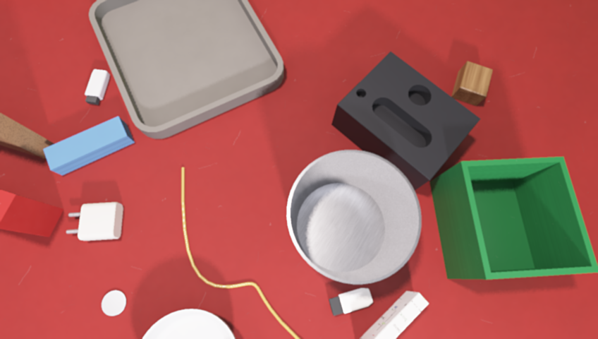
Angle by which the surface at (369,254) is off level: 0°
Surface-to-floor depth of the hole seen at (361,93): 1.4 cm
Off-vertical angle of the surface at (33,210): 0°
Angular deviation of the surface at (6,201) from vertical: 89°
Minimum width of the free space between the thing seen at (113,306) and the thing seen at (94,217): 5.6 cm
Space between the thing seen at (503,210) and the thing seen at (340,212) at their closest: 5.5 cm
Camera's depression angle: 72°
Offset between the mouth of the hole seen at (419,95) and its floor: 1.8 cm
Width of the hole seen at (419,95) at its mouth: 2.7 cm
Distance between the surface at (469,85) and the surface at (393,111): 11.6 cm
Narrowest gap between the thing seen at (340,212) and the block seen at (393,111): 3.3 cm
